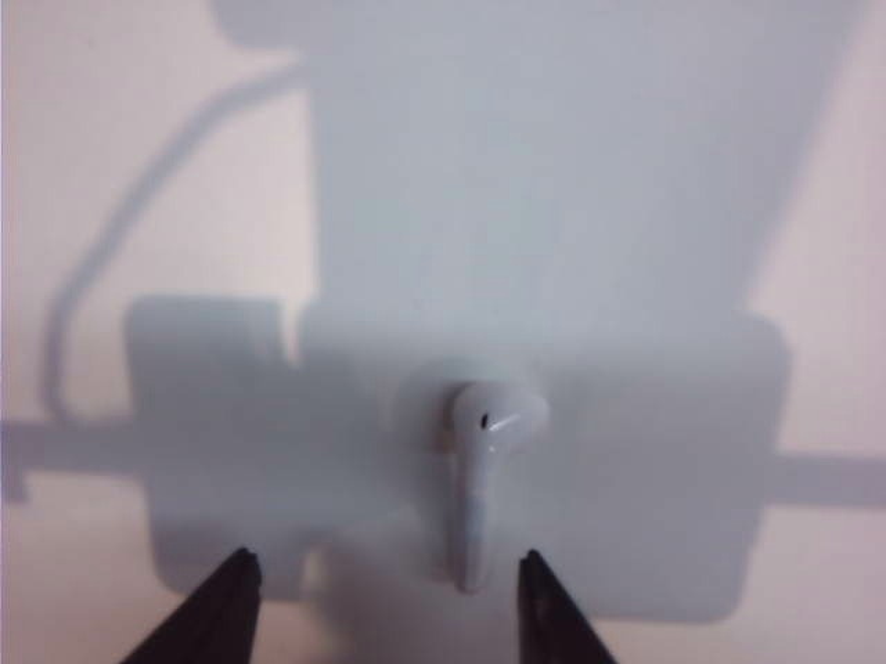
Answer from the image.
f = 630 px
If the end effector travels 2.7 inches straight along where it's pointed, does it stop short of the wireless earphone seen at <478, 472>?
No.
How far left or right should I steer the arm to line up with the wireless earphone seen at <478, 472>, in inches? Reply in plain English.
About 0.5 inches to the right, I think.
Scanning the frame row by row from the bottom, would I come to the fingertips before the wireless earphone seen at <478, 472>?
Yes.
